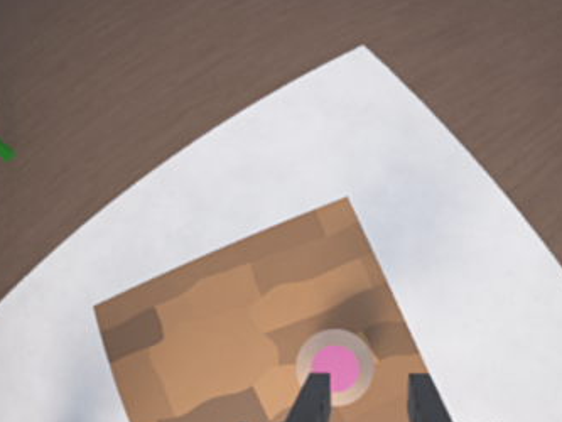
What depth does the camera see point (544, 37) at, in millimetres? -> 1404 mm
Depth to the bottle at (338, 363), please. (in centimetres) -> 23.5 cm
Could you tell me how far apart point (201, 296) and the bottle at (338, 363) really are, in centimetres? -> 19.8 cm
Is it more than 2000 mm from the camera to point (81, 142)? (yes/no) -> No
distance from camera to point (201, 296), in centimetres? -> 39.6 cm
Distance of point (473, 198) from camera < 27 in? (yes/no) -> Yes
